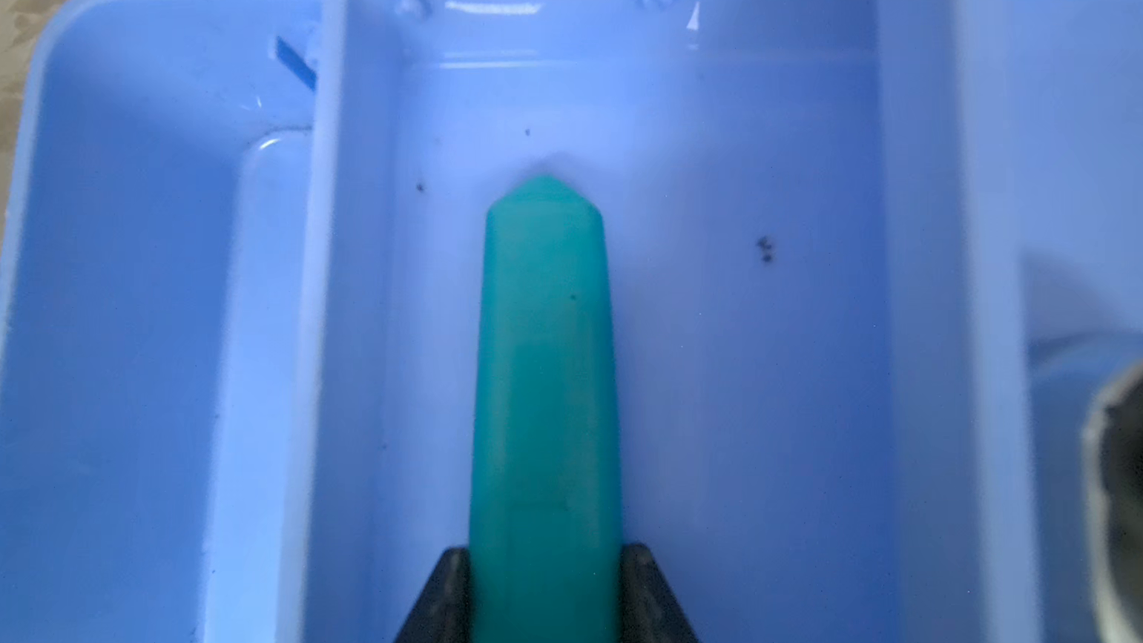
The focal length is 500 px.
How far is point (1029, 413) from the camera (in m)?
0.06
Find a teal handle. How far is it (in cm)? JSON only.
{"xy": [544, 528], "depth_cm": 8.5}
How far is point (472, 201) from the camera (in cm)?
11.1
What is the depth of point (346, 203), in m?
0.10
